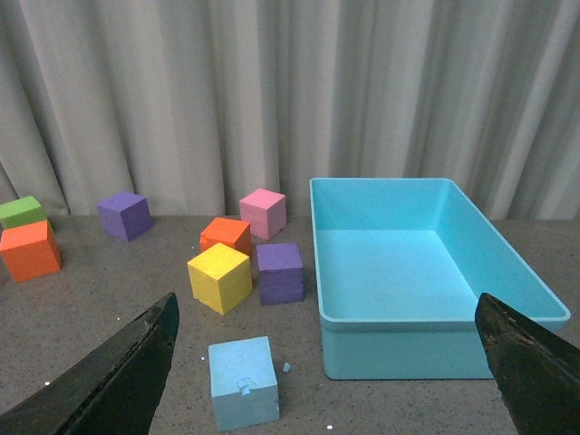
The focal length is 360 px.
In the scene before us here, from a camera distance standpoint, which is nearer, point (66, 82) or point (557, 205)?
point (66, 82)

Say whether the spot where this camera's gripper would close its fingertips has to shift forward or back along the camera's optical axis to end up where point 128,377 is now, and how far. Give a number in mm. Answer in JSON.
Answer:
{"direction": "back", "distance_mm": 27}

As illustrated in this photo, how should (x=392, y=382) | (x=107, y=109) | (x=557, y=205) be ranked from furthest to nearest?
(x=557, y=205) → (x=107, y=109) → (x=392, y=382)

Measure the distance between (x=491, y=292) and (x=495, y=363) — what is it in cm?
42.6

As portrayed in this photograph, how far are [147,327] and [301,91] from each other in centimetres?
60.6

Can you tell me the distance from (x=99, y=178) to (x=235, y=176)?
0.810 feet

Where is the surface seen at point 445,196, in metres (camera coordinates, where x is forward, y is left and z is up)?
(0.610, -0.263, 0.044)

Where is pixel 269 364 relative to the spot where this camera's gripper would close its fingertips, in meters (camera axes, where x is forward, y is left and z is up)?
(0.238, 0.027, -0.112)

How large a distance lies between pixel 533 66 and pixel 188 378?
27.62 inches

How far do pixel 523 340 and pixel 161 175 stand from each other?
67.3 cm

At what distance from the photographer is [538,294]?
37.2 cm

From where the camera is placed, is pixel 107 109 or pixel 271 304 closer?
pixel 271 304

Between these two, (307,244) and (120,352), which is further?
(307,244)

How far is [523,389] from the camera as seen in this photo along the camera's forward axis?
0.082 metres

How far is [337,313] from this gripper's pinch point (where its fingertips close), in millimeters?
388

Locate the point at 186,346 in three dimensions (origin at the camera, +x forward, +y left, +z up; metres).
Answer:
(0.429, 0.124, -0.149)

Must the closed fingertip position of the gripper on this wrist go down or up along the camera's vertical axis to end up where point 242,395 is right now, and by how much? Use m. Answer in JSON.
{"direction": "down", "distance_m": 0.132}

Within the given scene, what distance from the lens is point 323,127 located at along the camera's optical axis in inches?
25.02

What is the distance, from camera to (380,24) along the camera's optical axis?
581 mm

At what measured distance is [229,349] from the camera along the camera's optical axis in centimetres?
35.5

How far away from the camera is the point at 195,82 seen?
0.582 meters

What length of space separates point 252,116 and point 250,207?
157mm

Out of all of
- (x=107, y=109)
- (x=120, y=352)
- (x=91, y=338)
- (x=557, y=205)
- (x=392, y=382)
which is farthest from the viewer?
(x=557, y=205)

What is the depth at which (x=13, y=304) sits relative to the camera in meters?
0.494

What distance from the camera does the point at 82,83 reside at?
22.20 inches

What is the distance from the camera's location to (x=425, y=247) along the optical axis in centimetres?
60.2

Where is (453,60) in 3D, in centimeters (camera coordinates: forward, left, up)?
(61.5, -28.0, 27.8)
